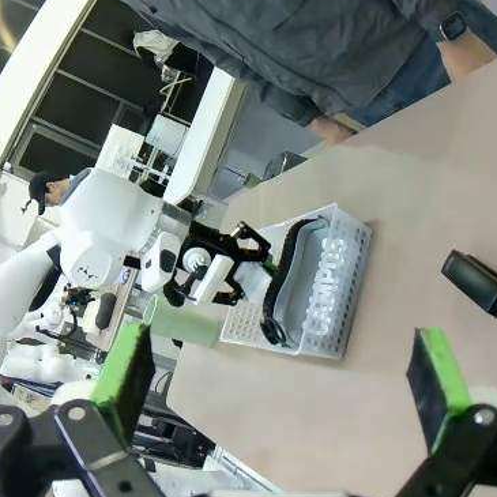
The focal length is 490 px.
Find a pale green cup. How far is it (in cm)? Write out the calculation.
Pixel: (170, 323)
Edge pixels: (144, 309), (215, 341)
Size in the image = √((215 − 144)² + (341 − 309)²) = 78 px
Real size ≈ 16.7 cm
Distance from the camera = focal length × real size ÷ size in the image = 490 × 16.7 ÷ 78 = 104.9 cm
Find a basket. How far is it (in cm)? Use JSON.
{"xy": [327, 297], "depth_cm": 65.1}
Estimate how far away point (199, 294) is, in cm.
66.8
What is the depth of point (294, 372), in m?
0.722
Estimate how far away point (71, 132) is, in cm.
519.8
